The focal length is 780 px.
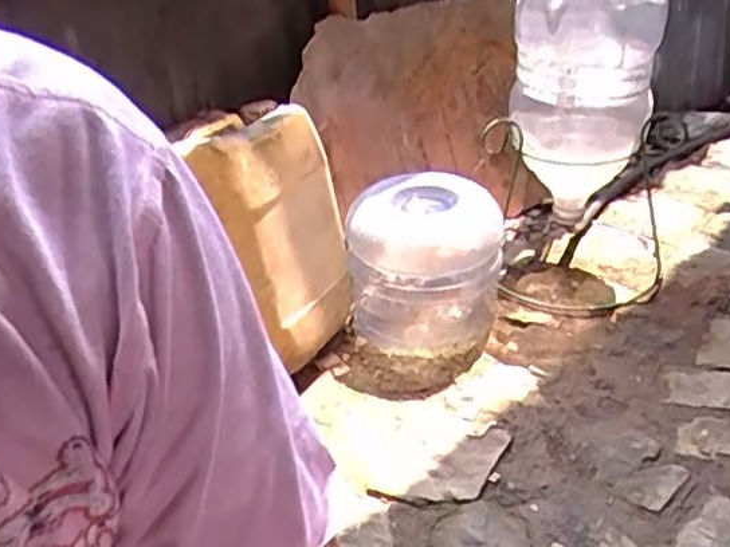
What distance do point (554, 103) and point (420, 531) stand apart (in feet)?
2.217

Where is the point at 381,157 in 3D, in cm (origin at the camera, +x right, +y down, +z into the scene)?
(3.0, -20.6, 138.7)

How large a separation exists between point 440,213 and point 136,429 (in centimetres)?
103.6

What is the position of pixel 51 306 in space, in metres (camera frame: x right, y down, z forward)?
(-0.092, 0.010, 0.231)

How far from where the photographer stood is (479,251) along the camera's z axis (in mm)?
1256

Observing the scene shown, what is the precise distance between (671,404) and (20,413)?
1139 mm

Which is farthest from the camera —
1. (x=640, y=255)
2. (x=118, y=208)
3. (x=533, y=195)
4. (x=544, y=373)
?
(x=533, y=195)

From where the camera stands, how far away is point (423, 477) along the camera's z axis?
110.4 cm

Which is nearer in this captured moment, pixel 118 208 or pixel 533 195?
pixel 118 208

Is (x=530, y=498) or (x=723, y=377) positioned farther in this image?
(x=723, y=377)

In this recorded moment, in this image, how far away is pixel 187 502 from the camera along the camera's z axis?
0.276m

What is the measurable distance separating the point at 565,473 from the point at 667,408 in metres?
0.208

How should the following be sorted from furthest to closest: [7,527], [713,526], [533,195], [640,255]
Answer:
[533,195] > [640,255] > [713,526] > [7,527]

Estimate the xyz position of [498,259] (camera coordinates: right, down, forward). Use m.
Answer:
(0.231, -0.024, 1.345)

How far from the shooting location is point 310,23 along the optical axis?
51.84 inches

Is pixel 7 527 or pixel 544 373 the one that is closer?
pixel 7 527

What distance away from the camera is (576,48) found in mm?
1133

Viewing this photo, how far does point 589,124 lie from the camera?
1294 mm

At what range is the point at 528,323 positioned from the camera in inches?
54.47

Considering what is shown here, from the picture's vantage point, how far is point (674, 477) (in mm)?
1072

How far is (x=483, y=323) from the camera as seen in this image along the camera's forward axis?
1366 mm

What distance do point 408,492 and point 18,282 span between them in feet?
3.014

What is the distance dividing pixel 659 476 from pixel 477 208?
1.564 feet
